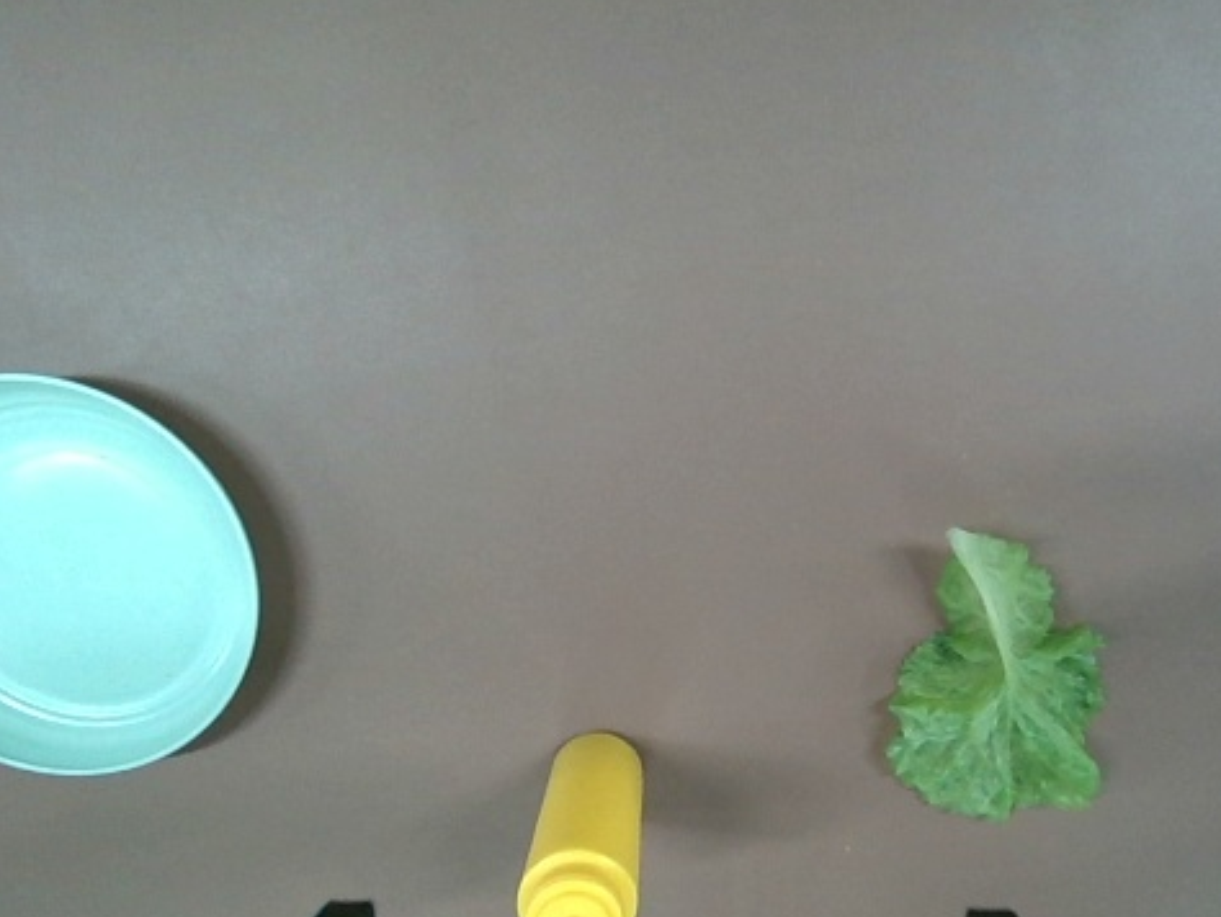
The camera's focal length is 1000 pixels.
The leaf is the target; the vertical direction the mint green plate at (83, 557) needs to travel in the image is down.
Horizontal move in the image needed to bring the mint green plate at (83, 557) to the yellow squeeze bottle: right.
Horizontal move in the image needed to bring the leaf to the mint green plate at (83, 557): left.
